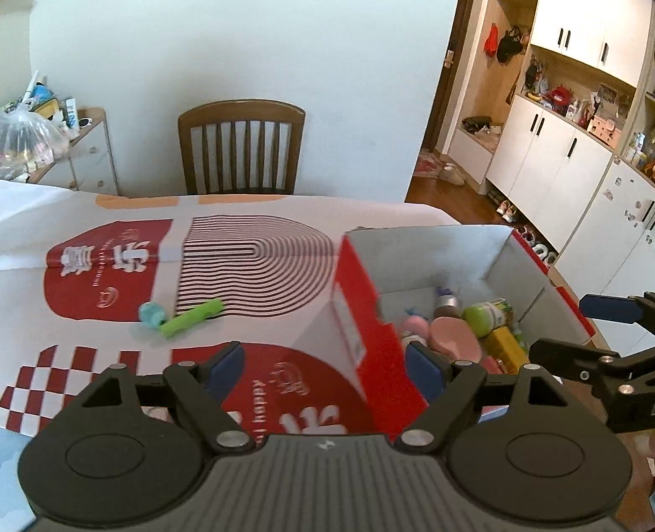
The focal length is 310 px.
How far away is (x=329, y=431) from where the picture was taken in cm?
28.4

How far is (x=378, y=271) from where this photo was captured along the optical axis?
39.6 centimetres

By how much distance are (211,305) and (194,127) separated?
0.857 meters

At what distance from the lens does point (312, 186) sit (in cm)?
131.3

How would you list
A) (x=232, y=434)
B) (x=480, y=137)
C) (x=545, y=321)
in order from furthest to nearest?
1. (x=480, y=137)
2. (x=545, y=321)
3. (x=232, y=434)

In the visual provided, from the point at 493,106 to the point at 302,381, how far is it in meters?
3.228

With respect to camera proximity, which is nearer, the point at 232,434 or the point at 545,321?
the point at 232,434

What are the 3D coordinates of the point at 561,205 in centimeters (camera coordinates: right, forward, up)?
(156.2, 164.9, 41.4)

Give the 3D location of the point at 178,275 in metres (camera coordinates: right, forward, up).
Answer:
(-0.205, 0.399, -0.013)

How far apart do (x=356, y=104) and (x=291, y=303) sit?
975 mm

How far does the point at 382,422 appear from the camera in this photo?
278mm

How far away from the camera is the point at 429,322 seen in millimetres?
403

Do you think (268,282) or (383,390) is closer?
(383,390)

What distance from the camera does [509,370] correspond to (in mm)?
333

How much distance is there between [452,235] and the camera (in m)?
0.397

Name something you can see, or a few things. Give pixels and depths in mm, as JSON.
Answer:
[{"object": "green toy", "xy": [189, 312], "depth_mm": 342}, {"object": "pink heart dish", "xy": [454, 337], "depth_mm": 361}, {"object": "green jar", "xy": [488, 316], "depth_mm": 369}, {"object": "red box", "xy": [488, 260], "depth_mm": 455}]

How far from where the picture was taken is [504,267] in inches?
17.38

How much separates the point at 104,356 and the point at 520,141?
260.1cm
